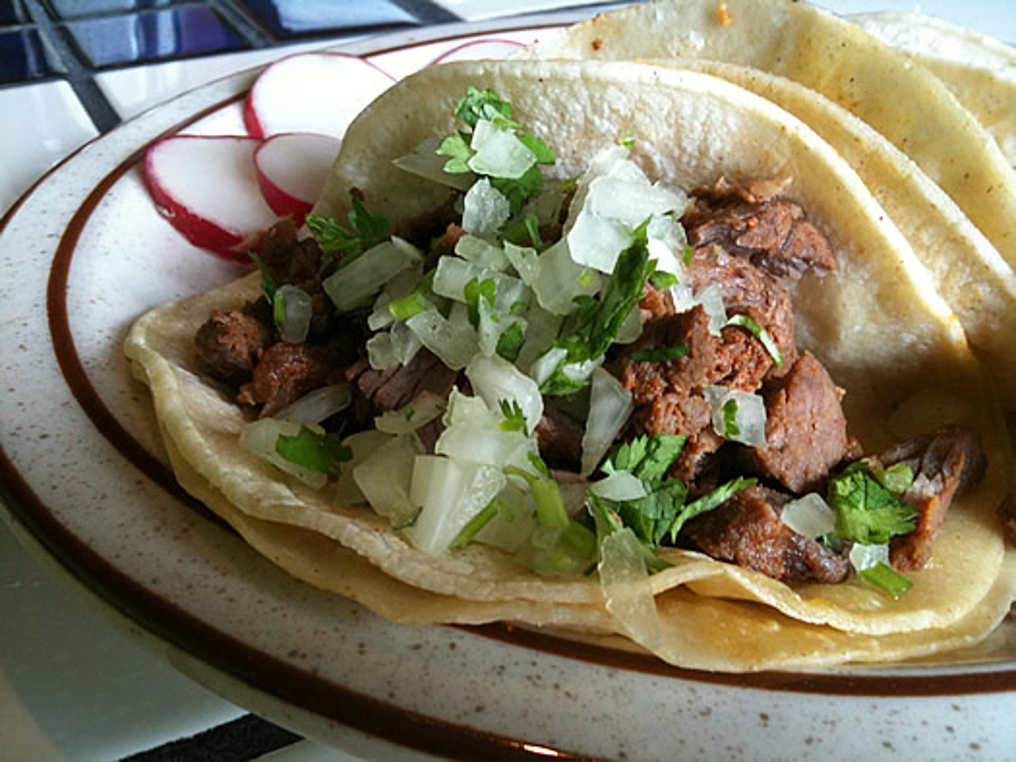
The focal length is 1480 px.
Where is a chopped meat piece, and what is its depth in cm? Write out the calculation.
Location: (763, 540)
Endpoints: (693, 519), (848, 573)
Apparent size = √((848 - 693)² + (573 - 519)²) = 164 px
Physical size ≈ 2.4 cm
Distance = focal length · physical size / apparent size = 1480 · 2.4 / 164 = 21.7 cm
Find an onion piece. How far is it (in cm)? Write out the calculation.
Location: (604, 418)
Endpoints: (591, 472), (612, 376)
Apparent size = √((612 - 591)² + (472 - 376)²) = 98 px
Physical size ≈ 1.5 cm
Distance = focal length · physical size / apparent size = 1480 · 1.5 / 98 = 22.7 cm
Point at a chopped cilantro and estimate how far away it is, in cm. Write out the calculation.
Location: (602, 314)
Endpoints: (550, 393), (647, 221)
Apparent size = √((647 - 550)² + (393 - 221)²) = 197 px
Physical size ≈ 2.9 cm
Distance = focal length · physical size / apparent size = 1480 · 2.9 / 197 = 21.8 cm
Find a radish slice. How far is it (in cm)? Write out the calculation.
Location: (312, 93)
Endpoints: (244, 111), (389, 76)
Apparent size = √((389 - 244)² + (111 - 76)²) = 149 px
Physical size ≈ 3.4 cm
Distance = focal length · physical size / apparent size = 1480 · 3.4 / 149 = 33.8 cm
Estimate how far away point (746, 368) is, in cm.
22.7
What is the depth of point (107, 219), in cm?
28.0
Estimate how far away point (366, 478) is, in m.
0.220
